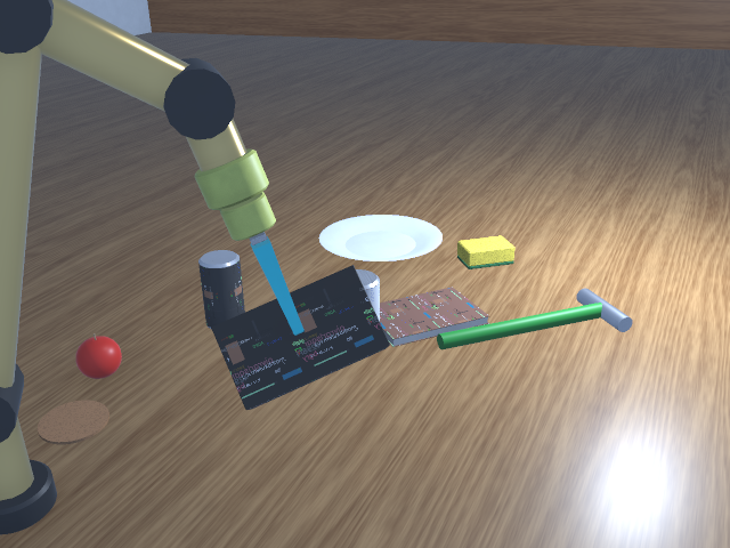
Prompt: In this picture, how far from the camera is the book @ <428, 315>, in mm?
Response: 1187

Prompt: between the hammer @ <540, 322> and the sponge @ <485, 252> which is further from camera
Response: sponge

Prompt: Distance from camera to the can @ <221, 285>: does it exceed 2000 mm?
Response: No

